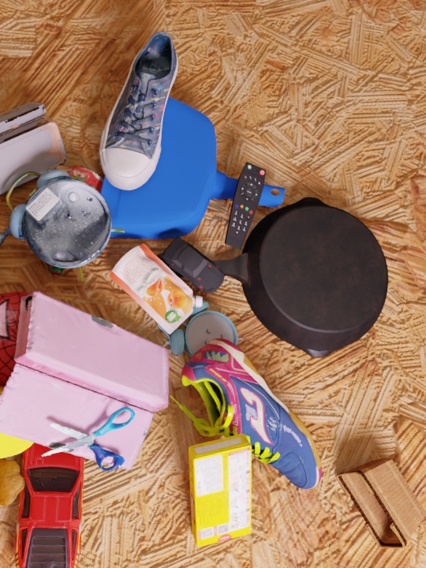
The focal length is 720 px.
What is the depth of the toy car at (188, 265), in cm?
100.1
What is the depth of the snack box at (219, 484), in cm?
91.4
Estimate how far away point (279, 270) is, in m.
1.025
